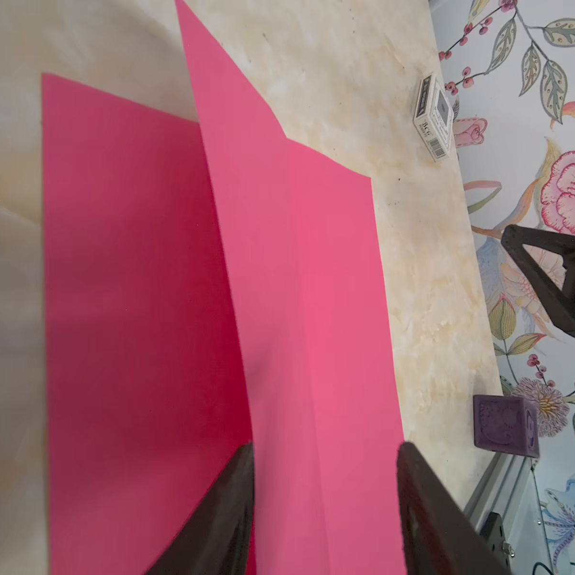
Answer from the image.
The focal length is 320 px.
[request] Compute the up-down displacement of the pink sheet at pixel x=318, y=212 from the gripper's pointing axis in the gripper's frame.
[reply] 0.024 metres up
[request] Forward distance along the gripper's axis, fingertips to the pink sheet at pixel x=318, y=212?
[reply] 0.165 metres
[request] Sideways, where's the pink sheet at pixel x=318, y=212 compared to the fingertips?
[reply] 0.007 metres left
